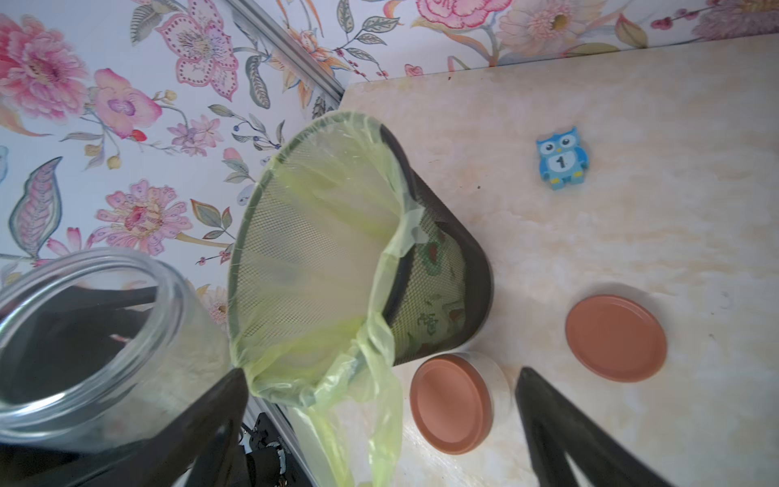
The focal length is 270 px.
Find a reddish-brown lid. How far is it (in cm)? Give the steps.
Location: (615, 335)
Endpoints: (601, 375), (631, 301)
Apparent span = sqrt((631 - 601)^2 + (375 - 301)^2) = 80 px
Physical span ≈ 7.8 cm
Depth = focal length * physical span / apparent span = 270 * 7.8 / 80 = 26.3 cm
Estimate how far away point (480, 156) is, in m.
0.447
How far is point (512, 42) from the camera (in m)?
0.414
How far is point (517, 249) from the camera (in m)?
0.379
